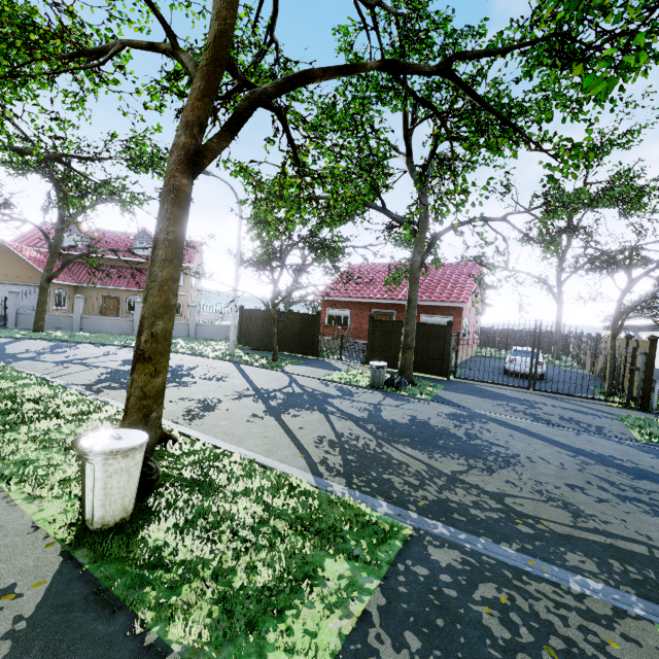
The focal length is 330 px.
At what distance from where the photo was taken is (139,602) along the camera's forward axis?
2777 mm

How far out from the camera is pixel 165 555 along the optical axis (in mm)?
3201

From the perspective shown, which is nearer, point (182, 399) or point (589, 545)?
point (589, 545)

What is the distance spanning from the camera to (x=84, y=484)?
3523 mm

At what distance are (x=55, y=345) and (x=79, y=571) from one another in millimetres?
17984

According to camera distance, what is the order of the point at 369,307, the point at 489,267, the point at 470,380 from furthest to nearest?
the point at 369,307, the point at 470,380, the point at 489,267

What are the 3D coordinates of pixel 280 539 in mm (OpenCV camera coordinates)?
(-548, 2349, 3693)

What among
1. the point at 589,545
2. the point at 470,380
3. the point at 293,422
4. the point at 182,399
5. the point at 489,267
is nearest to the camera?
the point at 589,545

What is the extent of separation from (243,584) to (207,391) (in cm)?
770

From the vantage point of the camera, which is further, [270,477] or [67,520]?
[270,477]

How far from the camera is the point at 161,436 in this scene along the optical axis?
19.3 ft

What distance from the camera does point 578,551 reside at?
13.3 feet

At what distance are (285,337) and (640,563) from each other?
668 inches

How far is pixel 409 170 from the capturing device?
46.1 feet

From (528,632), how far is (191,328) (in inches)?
975

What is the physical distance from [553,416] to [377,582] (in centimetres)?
951

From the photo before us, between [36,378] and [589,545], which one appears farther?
[36,378]

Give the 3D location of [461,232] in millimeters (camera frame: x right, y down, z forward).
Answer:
(2728, -2006, 6793)

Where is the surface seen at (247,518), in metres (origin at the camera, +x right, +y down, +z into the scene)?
(-0.99, 2.28, 3.98)

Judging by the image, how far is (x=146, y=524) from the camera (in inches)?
149

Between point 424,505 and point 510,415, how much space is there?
266 inches

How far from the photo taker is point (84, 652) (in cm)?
235

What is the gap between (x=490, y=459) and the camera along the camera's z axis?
661 cm
